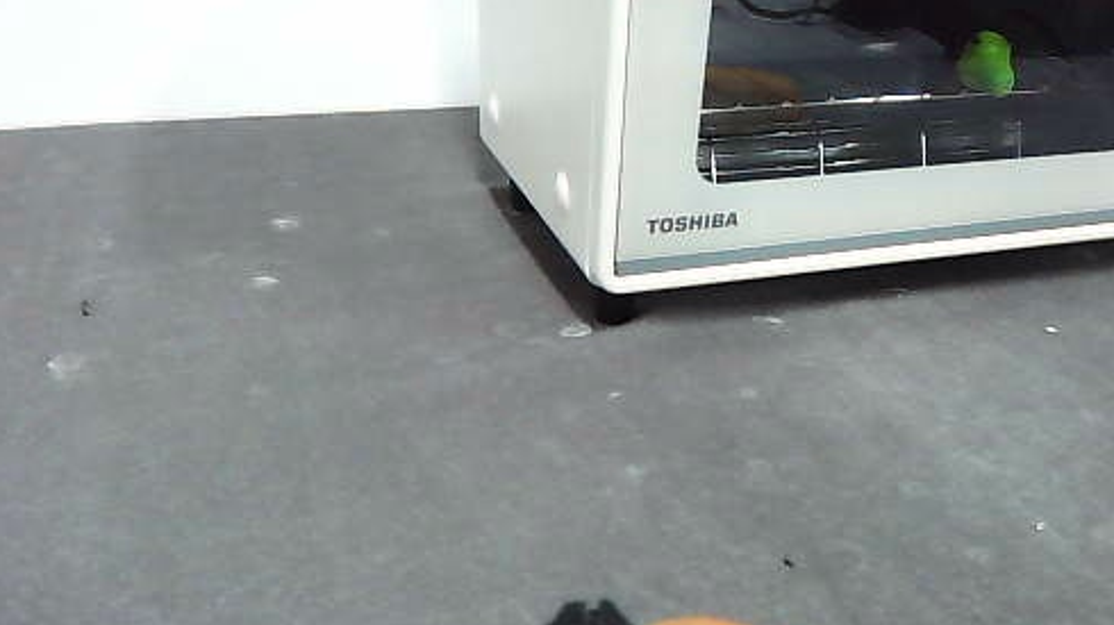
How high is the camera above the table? It's 0.217 m up.
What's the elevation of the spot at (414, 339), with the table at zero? Its height is 0.000 m.
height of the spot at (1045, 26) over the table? It's 0.126 m up.
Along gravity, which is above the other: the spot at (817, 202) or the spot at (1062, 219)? The spot at (817, 202) is higher.
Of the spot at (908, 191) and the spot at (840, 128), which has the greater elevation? It's the spot at (840, 128).
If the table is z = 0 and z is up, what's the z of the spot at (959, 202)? Its height is 0.050 m.
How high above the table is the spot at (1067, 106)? It's 0.091 m up.
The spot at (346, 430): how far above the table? It's 0.000 m up.
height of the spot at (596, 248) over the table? It's 0.044 m up.
